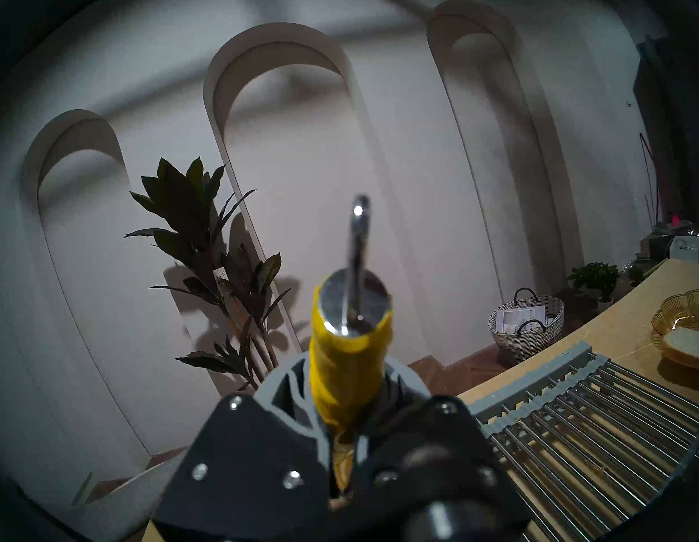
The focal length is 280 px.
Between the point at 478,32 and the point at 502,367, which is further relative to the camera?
the point at 478,32

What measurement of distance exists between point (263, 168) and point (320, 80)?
2.040 ft

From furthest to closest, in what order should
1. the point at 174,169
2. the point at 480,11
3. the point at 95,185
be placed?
the point at 480,11 > the point at 95,185 > the point at 174,169

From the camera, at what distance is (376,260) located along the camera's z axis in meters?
1.70

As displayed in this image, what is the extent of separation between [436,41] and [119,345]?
281.1cm

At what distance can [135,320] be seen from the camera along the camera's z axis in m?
1.47

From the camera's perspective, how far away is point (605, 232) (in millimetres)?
1795

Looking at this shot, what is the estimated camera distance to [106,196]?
1.36 m

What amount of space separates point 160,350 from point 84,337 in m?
0.54

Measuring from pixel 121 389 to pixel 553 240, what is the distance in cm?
319.5

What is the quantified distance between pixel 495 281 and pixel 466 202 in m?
0.53

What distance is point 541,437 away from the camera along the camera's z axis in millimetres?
217

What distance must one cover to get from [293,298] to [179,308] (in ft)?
2.04

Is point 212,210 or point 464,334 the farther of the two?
point 464,334

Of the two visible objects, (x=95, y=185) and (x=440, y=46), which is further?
(x=440, y=46)

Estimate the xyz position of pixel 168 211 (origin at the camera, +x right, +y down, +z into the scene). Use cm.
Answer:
(-71.1, -23.4, 101.1)

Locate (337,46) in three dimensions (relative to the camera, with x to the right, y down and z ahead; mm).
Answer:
(-62, -1212, 1344)

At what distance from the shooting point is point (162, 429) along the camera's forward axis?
5.213ft

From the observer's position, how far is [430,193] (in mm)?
1525

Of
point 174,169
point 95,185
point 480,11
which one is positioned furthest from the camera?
point 480,11

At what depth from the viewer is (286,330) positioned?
4.821 ft

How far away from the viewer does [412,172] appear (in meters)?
1.49

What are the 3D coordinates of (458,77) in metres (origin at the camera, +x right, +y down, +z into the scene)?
(0.730, -1.288, 1.661)
